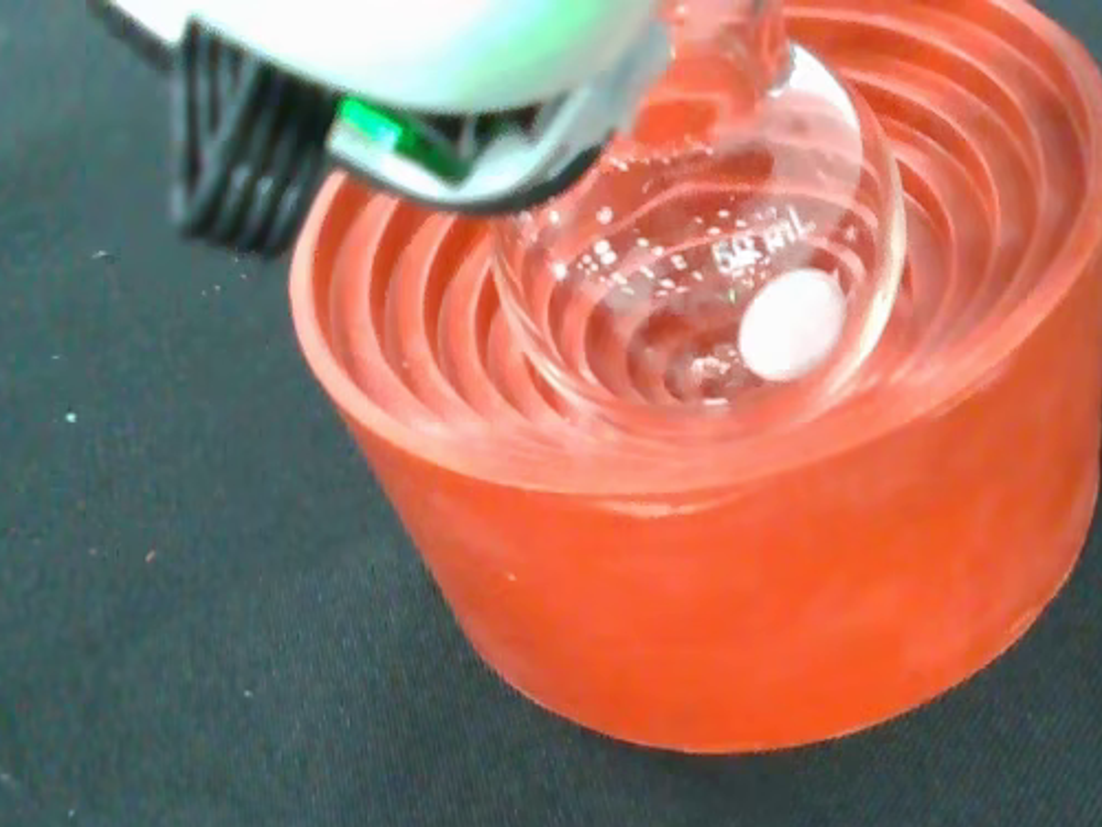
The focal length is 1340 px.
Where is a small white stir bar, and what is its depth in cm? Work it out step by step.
Location: (792, 328)
Endpoints: (749, 368), (836, 281)
Size in the image = √((836 - 749)² + (368 - 281)²) = 123 px
Physical size ≈ 1.3 cm
Depth = focal length × physical size / size in the image = 1340 × 1.3 / 123 = 14.2 cm
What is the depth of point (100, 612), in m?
0.200
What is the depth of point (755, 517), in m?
0.129
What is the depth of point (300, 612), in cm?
19.2
